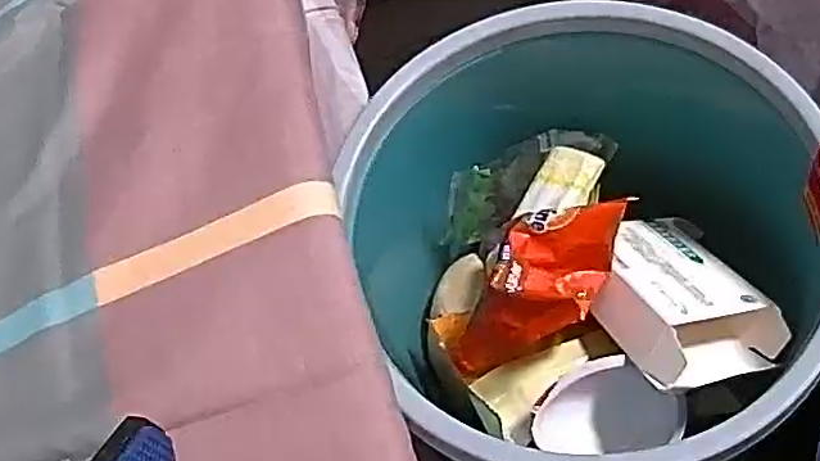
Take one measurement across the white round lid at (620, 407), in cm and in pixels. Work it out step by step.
Actual size: about 6.8 cm
Endpoints: (536, 413), (686, 403)
Size in pixels = sqrt((686 - 536)^2 + (413 - 403)^2) = 150 px
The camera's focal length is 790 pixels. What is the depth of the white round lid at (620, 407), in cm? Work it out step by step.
Distance from the camera = focal length * actual size / size in pixels = 790 * 6.8 / 150 = 35.8 cm
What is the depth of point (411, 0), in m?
1.076
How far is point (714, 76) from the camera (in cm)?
38.0
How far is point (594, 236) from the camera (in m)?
0.362
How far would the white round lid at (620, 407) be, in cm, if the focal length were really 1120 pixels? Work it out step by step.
Distance from the camera = focal length * actual size / size in pixels = 1120 * 6.8 / 150 = 50.8 cm
